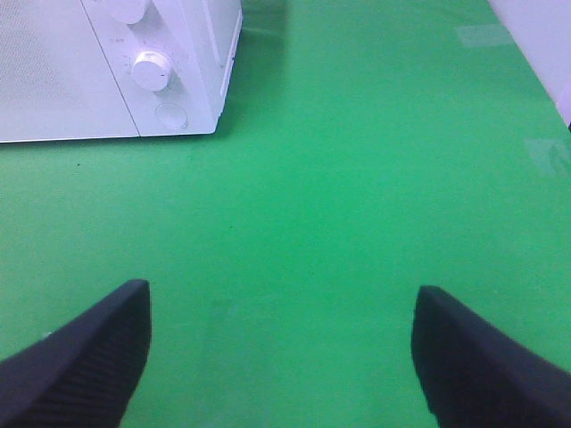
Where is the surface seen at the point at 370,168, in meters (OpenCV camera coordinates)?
(0.093, -0.032, 0.491)

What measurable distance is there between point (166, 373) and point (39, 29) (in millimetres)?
338

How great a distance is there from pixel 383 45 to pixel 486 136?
21.8cm

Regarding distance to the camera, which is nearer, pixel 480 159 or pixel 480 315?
pixel 480 315

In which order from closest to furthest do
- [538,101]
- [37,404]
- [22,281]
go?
[37,404] → [22,281] → [538,101]

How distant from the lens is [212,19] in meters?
0.503

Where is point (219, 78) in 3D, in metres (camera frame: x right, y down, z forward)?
(-0.079, -0.144, 0.537)

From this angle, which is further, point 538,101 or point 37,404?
point 538,101

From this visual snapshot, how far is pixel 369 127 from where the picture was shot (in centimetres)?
53.6

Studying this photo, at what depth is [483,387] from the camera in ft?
0.289

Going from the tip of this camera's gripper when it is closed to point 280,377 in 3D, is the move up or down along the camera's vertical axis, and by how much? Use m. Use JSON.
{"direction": "down", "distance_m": 0.112}

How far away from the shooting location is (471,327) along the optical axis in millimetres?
97

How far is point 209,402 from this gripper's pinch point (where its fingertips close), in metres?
0.269

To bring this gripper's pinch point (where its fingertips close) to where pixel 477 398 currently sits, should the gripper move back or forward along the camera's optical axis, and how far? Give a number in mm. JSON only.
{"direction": "back", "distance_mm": 30}

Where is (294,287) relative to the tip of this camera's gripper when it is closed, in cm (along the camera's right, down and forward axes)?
(0.8, 5.0, 28.5)

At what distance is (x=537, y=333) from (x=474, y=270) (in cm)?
6.9

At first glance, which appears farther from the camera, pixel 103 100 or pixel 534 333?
pixel 103 100

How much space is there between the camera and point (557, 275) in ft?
1.286

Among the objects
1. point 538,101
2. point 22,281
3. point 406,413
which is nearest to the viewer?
point 406,413

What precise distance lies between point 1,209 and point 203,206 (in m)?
0.227

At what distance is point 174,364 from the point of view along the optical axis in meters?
0.371

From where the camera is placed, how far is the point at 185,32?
0.428 m

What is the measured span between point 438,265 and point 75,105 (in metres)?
0.414

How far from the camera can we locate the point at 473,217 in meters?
0.439

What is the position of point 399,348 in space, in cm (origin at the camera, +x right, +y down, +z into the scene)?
(9.2, 12.2, 36.3)

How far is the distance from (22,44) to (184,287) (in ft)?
0.938

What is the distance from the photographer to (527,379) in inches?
3.06
